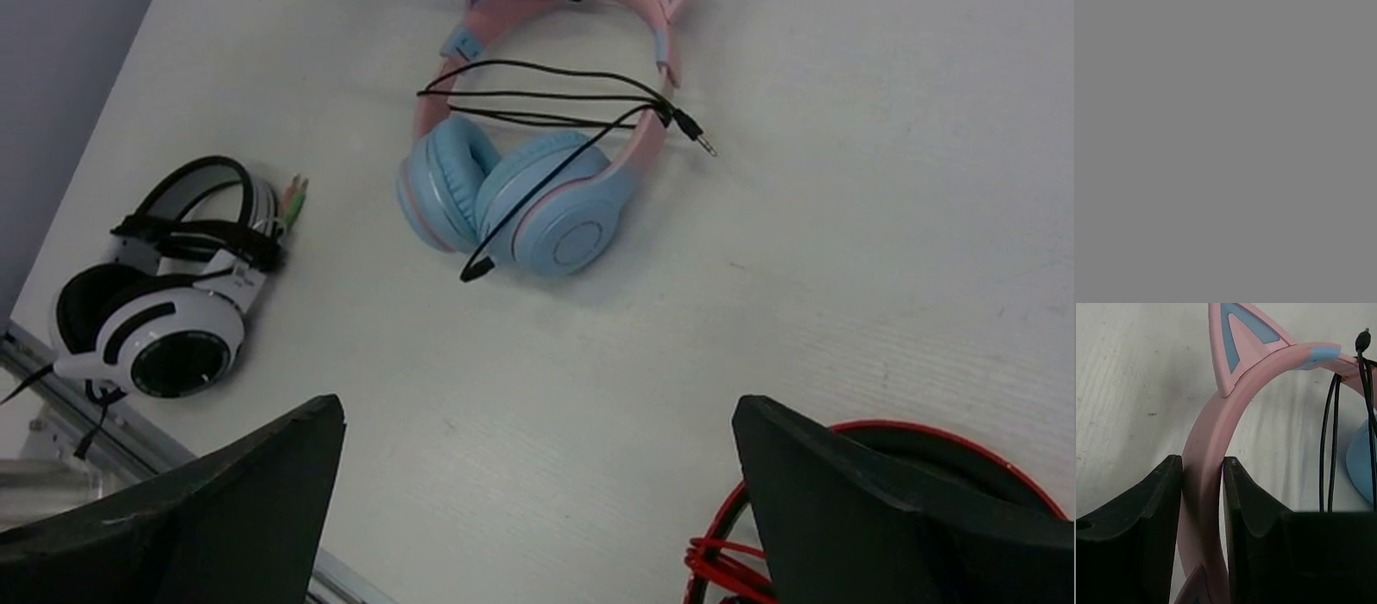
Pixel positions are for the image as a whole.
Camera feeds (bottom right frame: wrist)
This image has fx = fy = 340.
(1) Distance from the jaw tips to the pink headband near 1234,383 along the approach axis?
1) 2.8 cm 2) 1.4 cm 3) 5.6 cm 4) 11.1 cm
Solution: 1) 2.8 cm
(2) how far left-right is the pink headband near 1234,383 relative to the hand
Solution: right: 1.5 cm
